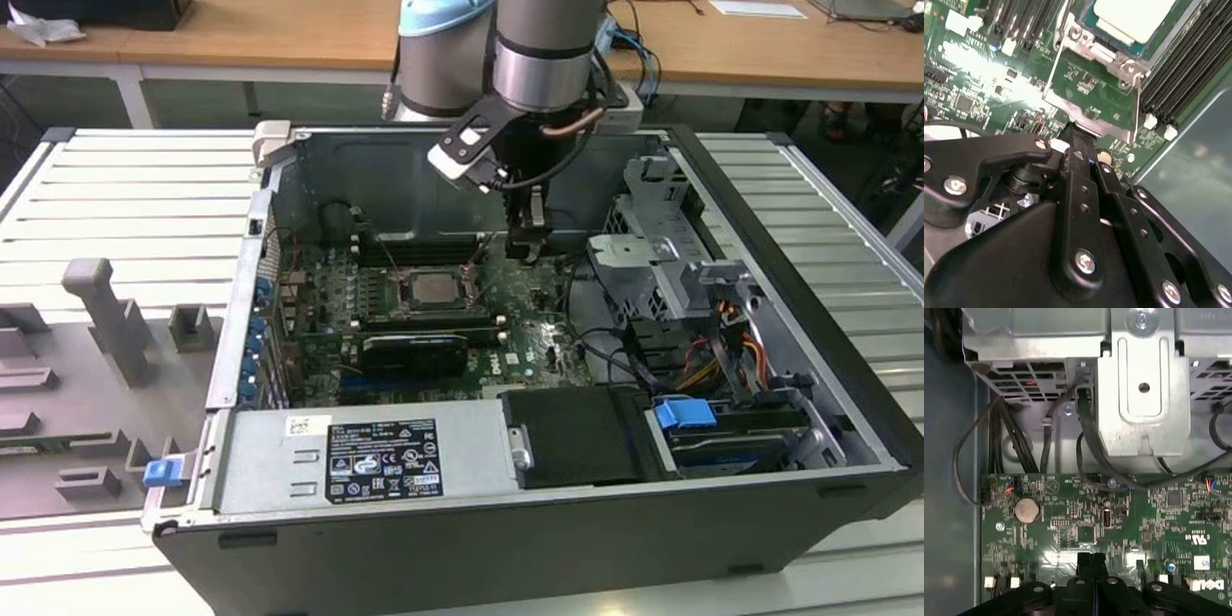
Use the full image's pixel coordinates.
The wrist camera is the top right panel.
[request] How far is the spot at pixel [924, 56] from the spot at pixel [1121, 227] (mm)? Tell me briefly.
[reply] Around 177 mm, point to point.
[request] Which lies at a shorter distance from the camera: the spot at pixel [1121, 227] or the spot at pixel [965, 77]? Answer in a sentence.
[reply] The spot at pixel [1121, 227] is closer to the camera.
[request] If I'm looking through this camera, how far away is the spot at pixel [1008, 108] (mm)? Tell me briefly.
[reply] 198 mm from the camera.
[request] Estimate depth: the spot at pixel [924, 56]. Give it in mm. Tell me briefly.
[reply] 171 mm or so.
[request] I want to know how far the spot at pixel [1222, 41] is from the spot at pixel [965, 77]. Give it in mm. Tell me briefly.
[reply] About 184 mm, straight-line.
[request] The spot at pixel [1050, 246] is how far from the camera (mm)? Tell me briefly.
[reply] 70 mm.
